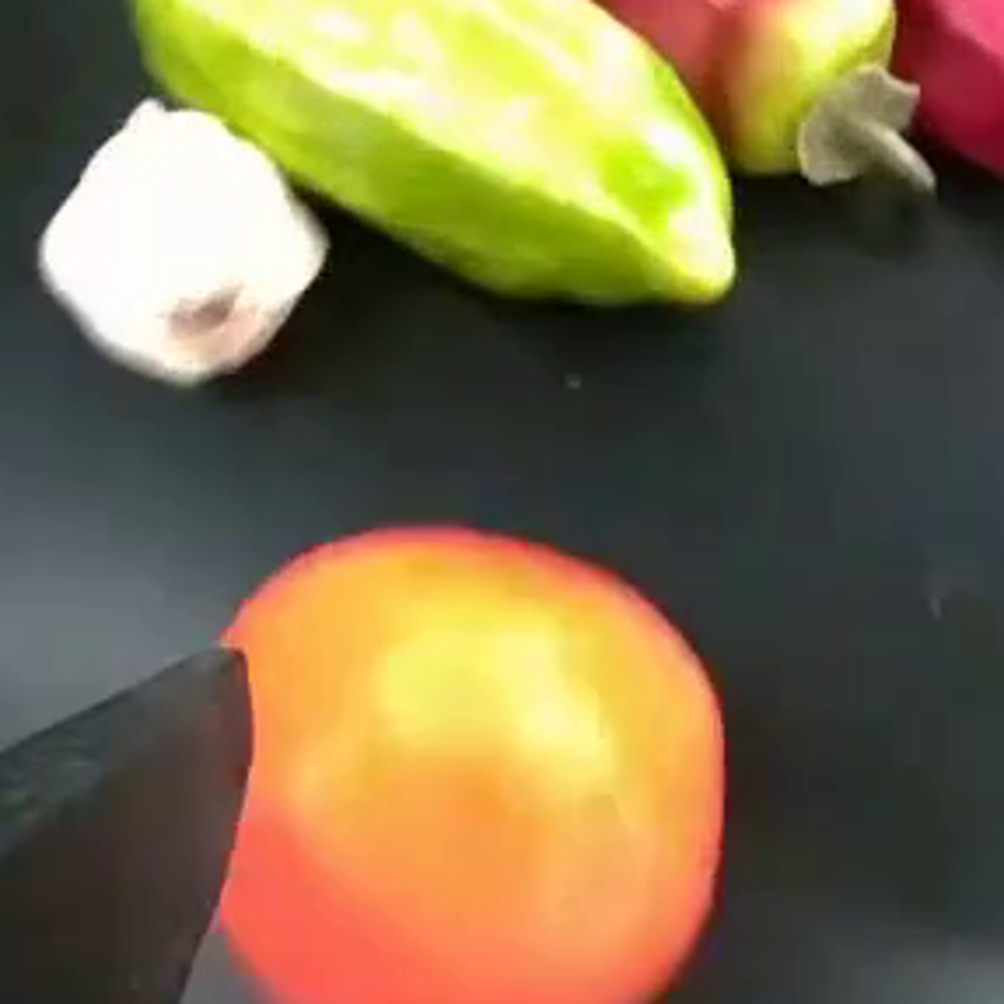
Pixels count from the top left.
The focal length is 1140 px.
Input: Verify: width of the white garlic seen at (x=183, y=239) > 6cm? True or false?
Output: False.
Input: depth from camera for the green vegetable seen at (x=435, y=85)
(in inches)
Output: Approximately 7.0in.
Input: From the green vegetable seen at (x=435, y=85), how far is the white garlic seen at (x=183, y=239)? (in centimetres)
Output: Approximately 4.9cm.
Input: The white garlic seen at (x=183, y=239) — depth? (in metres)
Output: Approximately 0.187m.
